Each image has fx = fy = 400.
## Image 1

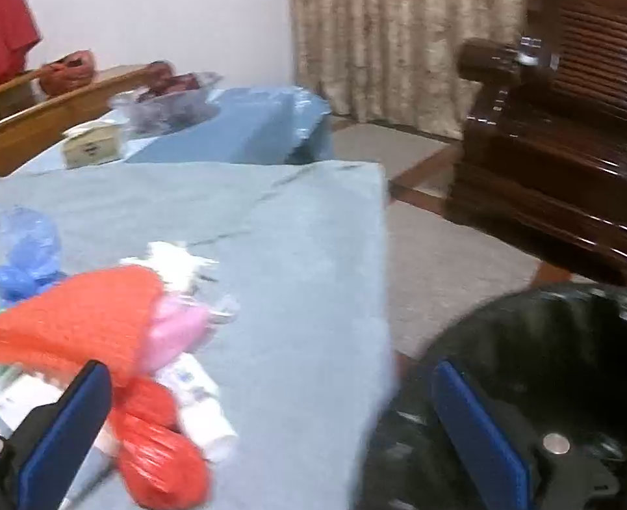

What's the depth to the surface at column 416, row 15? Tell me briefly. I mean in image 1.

The depth is 1.828 m.

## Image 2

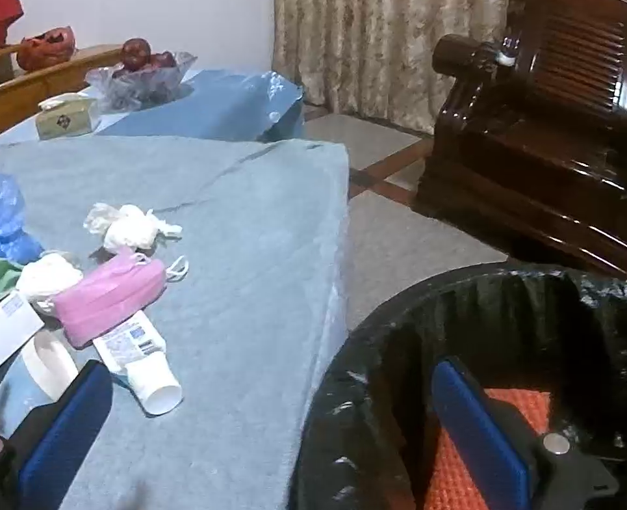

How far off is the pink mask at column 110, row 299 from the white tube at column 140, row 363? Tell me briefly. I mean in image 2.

Somewhere around 0.063 m.

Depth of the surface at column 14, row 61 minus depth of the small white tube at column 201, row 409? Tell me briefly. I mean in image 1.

By about 0.763 m.

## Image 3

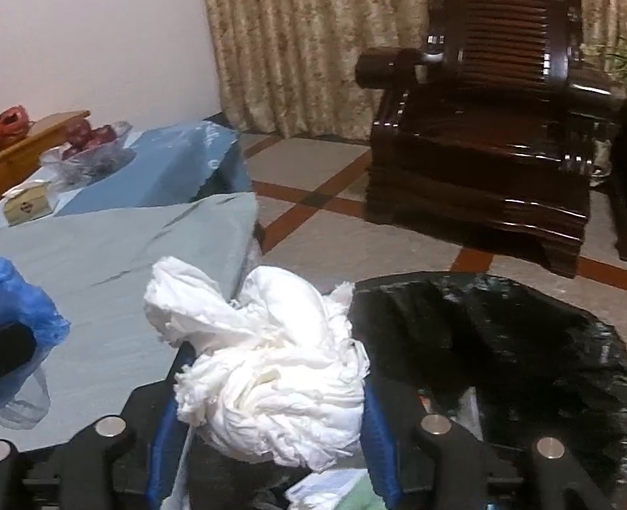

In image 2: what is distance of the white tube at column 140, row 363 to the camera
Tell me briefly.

0.224 m, roughly.

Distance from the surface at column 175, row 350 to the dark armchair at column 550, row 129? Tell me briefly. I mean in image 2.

Somewhere around 1.542 m.

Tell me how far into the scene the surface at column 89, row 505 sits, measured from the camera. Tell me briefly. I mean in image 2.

About 0.163 m.

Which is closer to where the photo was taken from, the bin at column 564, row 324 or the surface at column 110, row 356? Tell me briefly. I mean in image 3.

The bin at column 564, row 324 is the nearer one.

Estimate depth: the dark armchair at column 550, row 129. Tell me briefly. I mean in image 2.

Approximately 1.289 m.

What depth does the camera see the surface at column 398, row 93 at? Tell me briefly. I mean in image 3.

That's 1.281 m.

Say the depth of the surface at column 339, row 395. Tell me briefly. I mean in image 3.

It's 0.096 m away.

